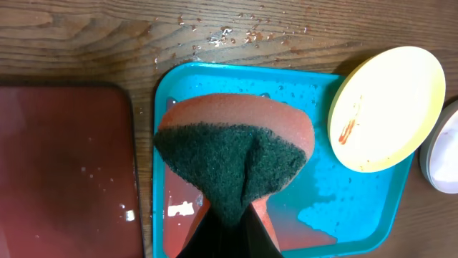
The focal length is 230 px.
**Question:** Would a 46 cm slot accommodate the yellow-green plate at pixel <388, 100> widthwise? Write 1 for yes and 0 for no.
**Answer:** 1

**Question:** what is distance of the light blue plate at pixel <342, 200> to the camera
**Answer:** approx. 39 cm

